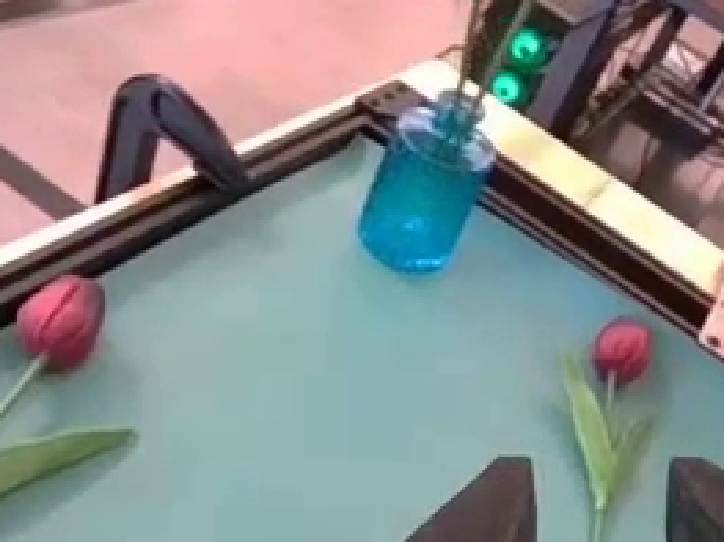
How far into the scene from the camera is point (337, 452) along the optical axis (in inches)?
17.54

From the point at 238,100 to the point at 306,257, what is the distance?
6.014ft

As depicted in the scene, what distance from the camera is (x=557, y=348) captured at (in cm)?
55.4

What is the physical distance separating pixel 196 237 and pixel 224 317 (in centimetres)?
6.3

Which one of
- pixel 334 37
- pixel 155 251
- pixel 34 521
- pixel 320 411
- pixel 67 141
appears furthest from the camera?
pixel 334 37

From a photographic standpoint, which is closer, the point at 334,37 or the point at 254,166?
the point at 254,166

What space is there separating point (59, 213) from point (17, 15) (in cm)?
71.4

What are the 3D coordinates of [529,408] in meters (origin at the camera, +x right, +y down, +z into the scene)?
(0.098, 0.080, 0.507)

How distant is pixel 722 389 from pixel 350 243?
265 mm

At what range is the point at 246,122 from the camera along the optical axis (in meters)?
2.26

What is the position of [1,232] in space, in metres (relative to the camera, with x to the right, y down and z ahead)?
(-0.625, -0.062, 1.732)

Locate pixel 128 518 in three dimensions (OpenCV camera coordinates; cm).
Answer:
(-9.6, 10.4, 38.9)

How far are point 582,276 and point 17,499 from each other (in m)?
0.39

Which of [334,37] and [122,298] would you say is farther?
[334,37]

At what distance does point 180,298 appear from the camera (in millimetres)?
493

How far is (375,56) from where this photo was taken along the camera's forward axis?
2.76 meters

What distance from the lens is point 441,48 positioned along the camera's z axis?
2947 millimetres

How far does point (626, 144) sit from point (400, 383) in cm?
223.8

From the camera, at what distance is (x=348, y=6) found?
2.95 metres

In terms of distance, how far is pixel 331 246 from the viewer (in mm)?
564

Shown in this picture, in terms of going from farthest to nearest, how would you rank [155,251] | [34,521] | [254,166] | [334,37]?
1. [334,37]
2. [254,166]
3. [155,251]
4. [34,521]

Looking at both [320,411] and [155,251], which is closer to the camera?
[320,411]

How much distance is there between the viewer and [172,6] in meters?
2.56
